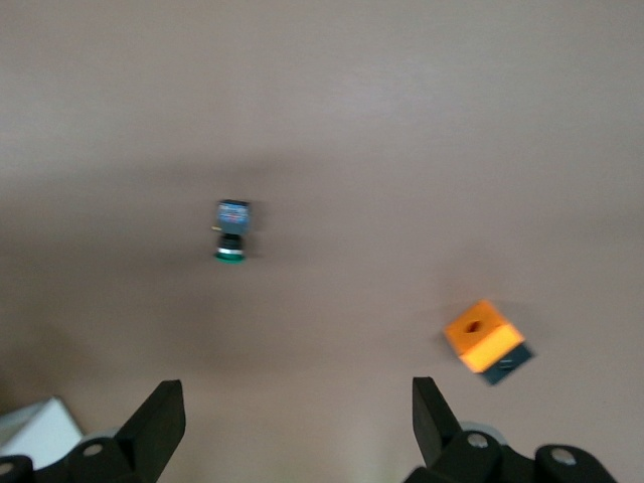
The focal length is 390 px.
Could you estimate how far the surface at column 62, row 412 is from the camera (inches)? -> ~23.1 inches
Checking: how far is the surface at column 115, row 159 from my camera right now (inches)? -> ~19.4 inches
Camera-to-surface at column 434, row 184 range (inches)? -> ~19.9 inches
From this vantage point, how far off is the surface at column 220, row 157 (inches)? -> ~19.4 inches
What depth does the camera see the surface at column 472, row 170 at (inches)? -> ~19.7 inches
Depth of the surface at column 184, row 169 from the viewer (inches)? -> ~19.6 inches
